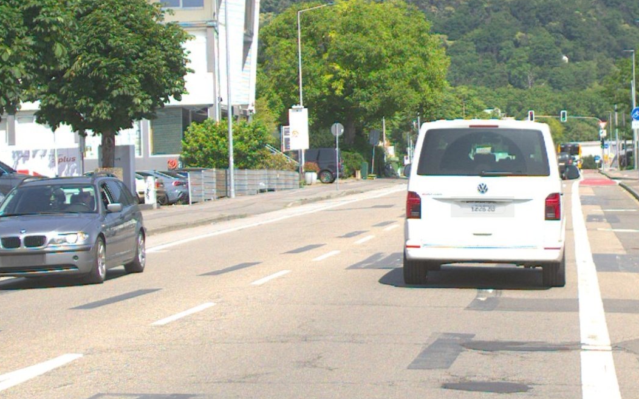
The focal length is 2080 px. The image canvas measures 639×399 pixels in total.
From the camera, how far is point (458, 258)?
23325 millimetres

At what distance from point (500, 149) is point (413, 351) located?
278 inches

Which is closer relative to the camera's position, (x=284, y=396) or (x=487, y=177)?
(x=284, y=396)

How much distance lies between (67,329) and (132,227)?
28.5 feet

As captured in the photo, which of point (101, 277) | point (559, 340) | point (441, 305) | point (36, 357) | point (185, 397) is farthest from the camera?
point (101, 277)

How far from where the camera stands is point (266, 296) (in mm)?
23059

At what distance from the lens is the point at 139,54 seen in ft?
200

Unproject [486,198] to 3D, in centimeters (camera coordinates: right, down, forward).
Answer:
(188, -1, 2333)

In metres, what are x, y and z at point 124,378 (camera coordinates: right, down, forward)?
(-1.37, 1.25, 14.63)

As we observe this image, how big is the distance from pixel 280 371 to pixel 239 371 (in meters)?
0.31

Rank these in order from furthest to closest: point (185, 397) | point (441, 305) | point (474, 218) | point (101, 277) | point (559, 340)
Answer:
point (101, 277)
point (474, 218)
point (441, 305)
point (559, 340)
point (185, 397)

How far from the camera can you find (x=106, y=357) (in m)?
16.1

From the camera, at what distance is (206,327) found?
61.8 feet

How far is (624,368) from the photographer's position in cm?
1541

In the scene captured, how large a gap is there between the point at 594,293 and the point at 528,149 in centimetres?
177

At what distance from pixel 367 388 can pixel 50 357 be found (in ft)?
10.2

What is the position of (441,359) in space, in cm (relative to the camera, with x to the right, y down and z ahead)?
(94, 123, 1610)

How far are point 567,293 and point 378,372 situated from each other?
28.7 feet

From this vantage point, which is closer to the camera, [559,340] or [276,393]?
[276,393]

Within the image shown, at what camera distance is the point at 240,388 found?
13.9 metres

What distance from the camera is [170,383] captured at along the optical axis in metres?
14.3

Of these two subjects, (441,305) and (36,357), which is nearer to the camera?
(36,357)

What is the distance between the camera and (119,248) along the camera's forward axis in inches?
1059
